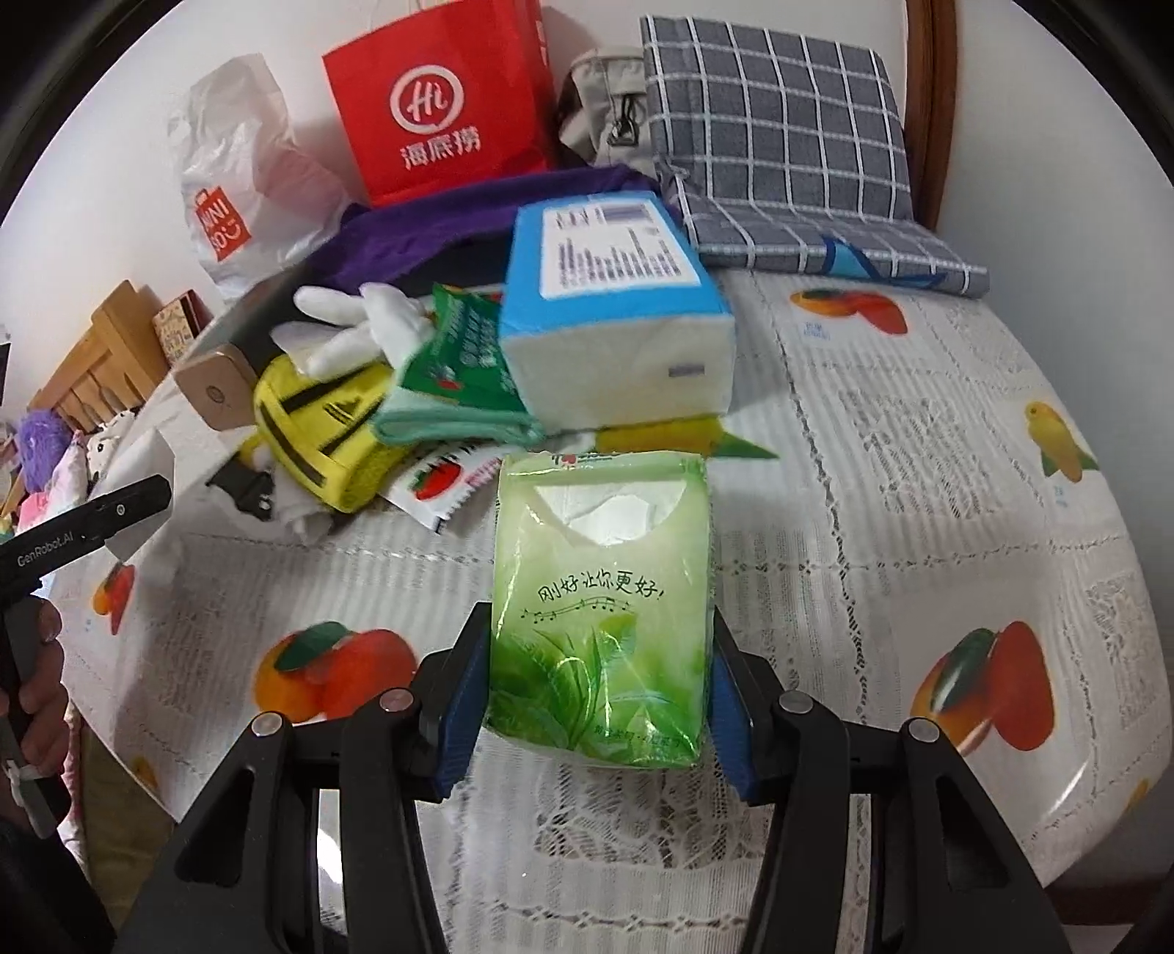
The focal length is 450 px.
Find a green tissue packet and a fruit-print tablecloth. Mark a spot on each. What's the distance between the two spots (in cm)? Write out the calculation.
Green tissue packet: pixel (602, 610), depth ≈ 10.1 cm
Fruit-print tablecloth: pixel (918, 470), depth ≈ 16.5 cm
Gap in the image plane ≈ 14.7 cm
Depth gap = 16.5 − 10.1 = 6.4 cm
Distance = √(gap in the image plane² + depth gap²) = √(14.7² + 6.4²) = 16.0 cm
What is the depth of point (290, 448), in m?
0.179
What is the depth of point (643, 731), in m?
0.090
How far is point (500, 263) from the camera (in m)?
0.283
